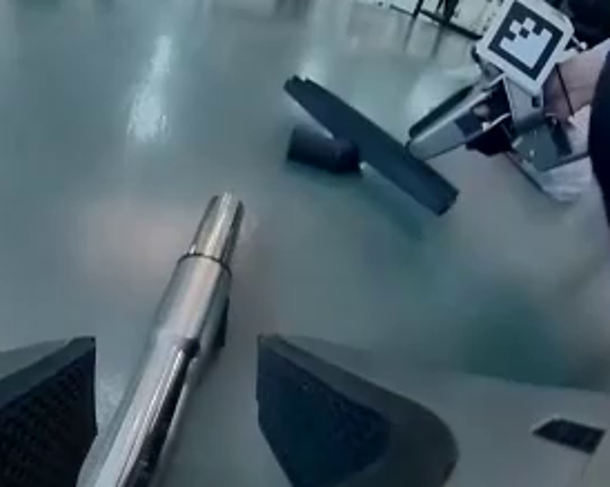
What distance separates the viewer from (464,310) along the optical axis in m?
0.342

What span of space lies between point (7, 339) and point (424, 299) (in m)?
0.335

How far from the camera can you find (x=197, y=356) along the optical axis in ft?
0.658

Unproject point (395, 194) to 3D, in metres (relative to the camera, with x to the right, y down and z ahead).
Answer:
(0.111, -0.057, 0.428)

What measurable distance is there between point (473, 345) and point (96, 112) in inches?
18.34

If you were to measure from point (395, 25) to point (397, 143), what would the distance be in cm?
147.0

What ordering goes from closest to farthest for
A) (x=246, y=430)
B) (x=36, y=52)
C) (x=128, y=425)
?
(x=128, y=425)
(x=246, y=430)
(x=36, y=52)

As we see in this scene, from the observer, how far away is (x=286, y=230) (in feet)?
1.040

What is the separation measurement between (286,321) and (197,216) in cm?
11.6

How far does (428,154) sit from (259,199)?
0.178 meters

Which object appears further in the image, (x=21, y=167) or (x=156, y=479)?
(x=21, y=167)

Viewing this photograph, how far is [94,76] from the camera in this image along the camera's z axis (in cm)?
37.5

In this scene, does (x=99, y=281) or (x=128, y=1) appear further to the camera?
(x=128, y=1)

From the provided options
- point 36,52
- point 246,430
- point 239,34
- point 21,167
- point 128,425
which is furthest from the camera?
point 239,34

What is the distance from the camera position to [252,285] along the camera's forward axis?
264mm

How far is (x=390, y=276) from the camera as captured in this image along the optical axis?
1.088 ft

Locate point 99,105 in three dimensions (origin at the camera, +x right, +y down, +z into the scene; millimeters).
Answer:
(-246, -169, 336)

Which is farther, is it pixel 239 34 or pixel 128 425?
pixel 239 34

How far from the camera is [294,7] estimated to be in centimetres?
112.0

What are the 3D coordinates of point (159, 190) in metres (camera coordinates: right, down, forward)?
(-0.131, -0.047, 0.287)

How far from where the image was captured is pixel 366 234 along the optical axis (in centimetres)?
35.7

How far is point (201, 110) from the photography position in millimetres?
405

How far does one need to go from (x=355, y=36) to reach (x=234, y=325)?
1075 mm
